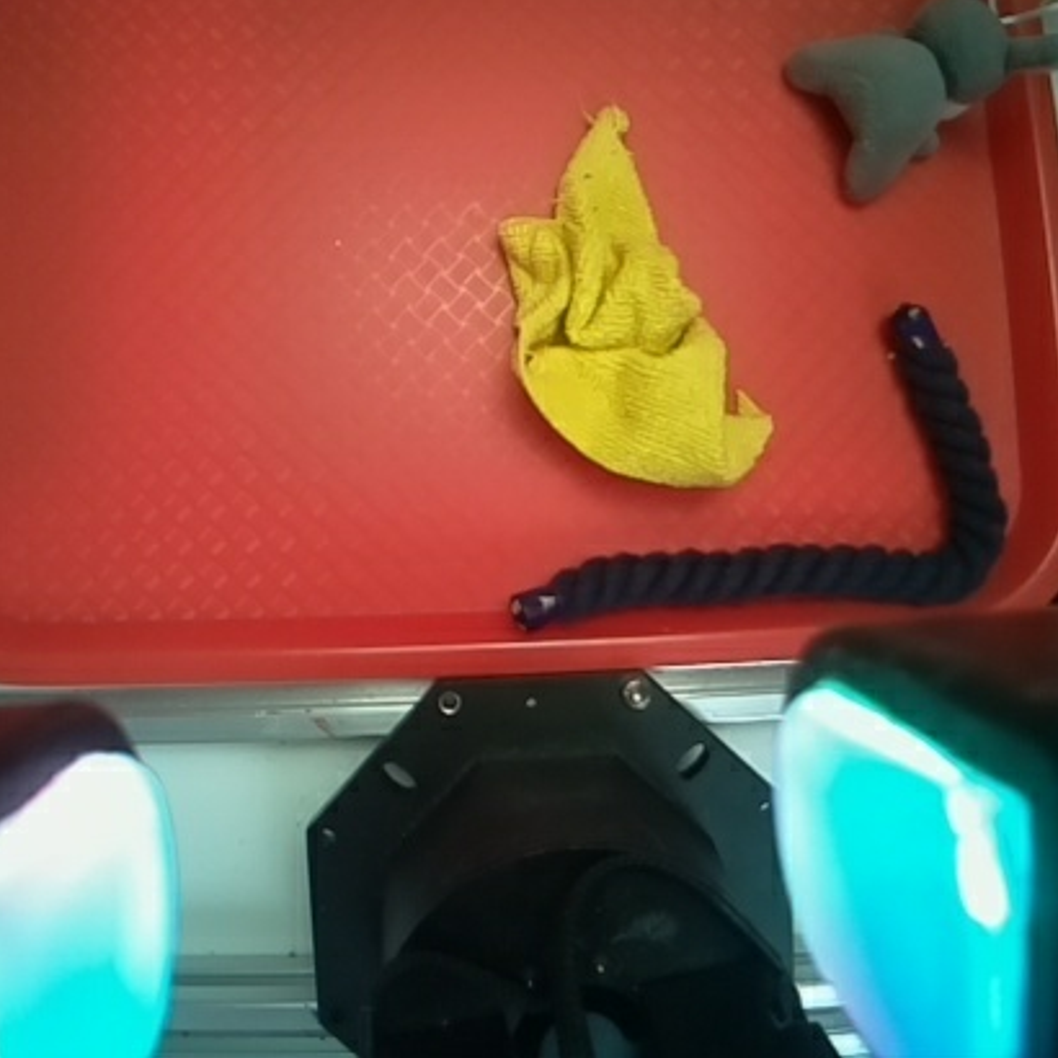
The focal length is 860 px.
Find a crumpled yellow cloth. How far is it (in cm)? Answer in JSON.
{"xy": [625, 336], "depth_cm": 26.3}
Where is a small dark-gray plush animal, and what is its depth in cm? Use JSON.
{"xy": [896, 81], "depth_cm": 27.2}
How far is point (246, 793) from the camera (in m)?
0.28
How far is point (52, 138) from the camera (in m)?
0.29
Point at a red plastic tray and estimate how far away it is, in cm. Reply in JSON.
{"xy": [212, 599], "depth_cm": 27.9}
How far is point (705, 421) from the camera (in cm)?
25.4
